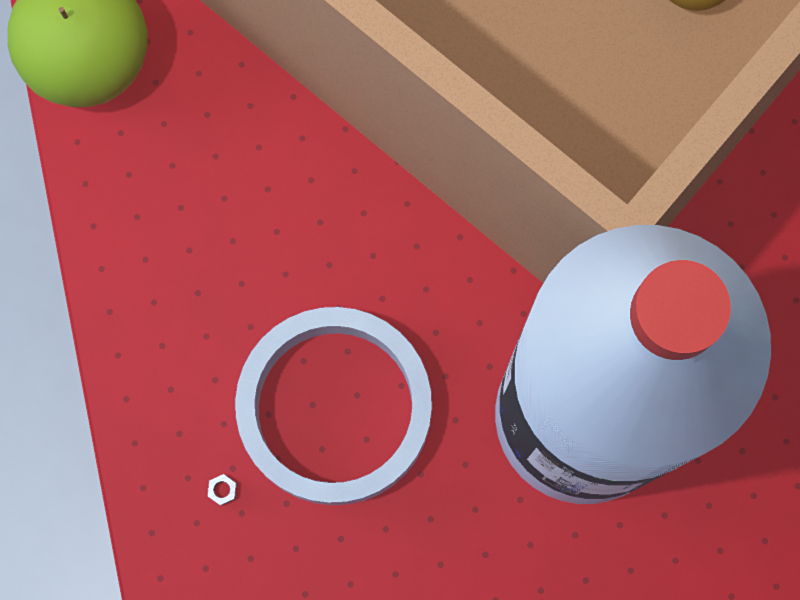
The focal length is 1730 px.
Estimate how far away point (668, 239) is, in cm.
61.6
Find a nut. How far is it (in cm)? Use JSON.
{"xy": [218, 481], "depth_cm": 84.3}
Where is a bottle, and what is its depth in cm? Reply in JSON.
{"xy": [631, 364], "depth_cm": 57.7}
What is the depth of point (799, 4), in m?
0.713
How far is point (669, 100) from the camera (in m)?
0.879
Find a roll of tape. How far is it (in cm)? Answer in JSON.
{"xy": [302, 332], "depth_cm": 83.8}
